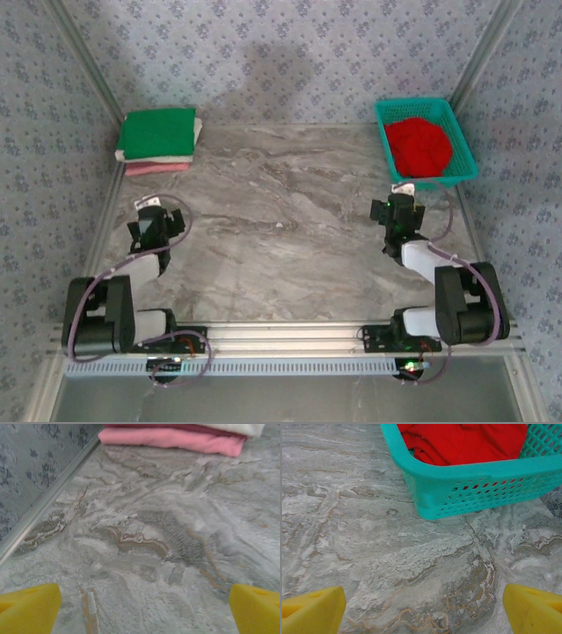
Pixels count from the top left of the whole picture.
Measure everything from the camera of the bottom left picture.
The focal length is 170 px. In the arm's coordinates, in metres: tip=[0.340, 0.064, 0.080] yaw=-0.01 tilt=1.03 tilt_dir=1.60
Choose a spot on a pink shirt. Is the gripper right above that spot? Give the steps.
Pink shirt: pixel (175, 440)
Spot straight below the gripper: (149, 611)
Offset right in the image ≈ 0.042 m
Offset up in the image ≈ 0.217 m
Image right, in the arm's axes = (cos(yaw), sin(yaw)) = (cos(-0.01), sin(-0.01)) = (1.000, -0.010)
Image up, in the arm's axes = (-sin(yaw), cos(yaw)) = (0.010, 1.000)
Move = offset right × image right + offset up × image up = 0.042 × (1.000, -0.010) + 0.217 × (0.010, 1.000) = (0.044, 0.217) m
Goal = tip + move = (0.340, 0.064) + (0.044, 0.217) = (0.384, 0.281) m
Distance to move = √(0.044² + 0.217²) = 0.221 m
Lined up (within 0.02 m)? 0.221 ≥ 0.02, so no
